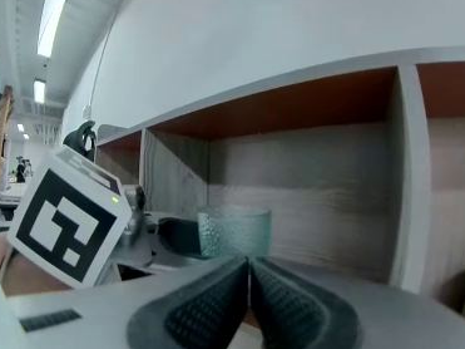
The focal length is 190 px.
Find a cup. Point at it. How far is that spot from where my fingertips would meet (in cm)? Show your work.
Where the fingertips would meet: pixel (232, 251), depth ≈ 10.7 cm
Cup: pixel (237, 230), depth ≈ 15.3 cm
Forward = object depth − fingertip depth = 15.3 − 10.7 = 4.6 cm
Right of the fingertips ≈ 0.1 cm
Down from the fingertips ≈ 0.4 cm
Total distance = √(forward² + right² + down²) = √(4.6² + 0.1² + 0.4²) = 4.6 cm
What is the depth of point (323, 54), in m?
0.25
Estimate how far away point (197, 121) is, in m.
0.23
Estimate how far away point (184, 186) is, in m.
0.31
